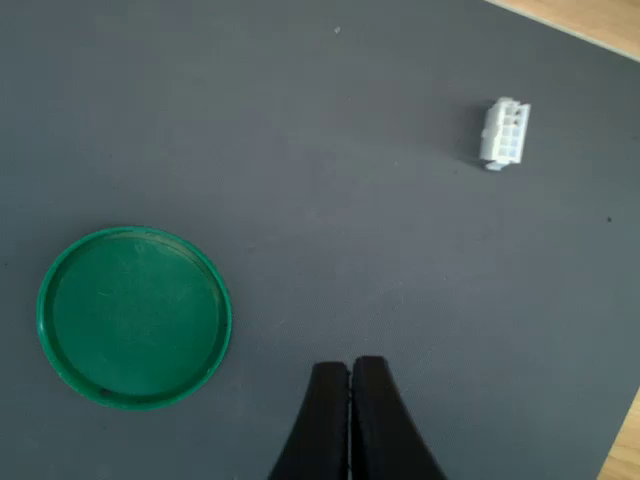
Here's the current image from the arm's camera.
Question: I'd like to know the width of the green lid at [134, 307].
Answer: Just about 8.8 cm.

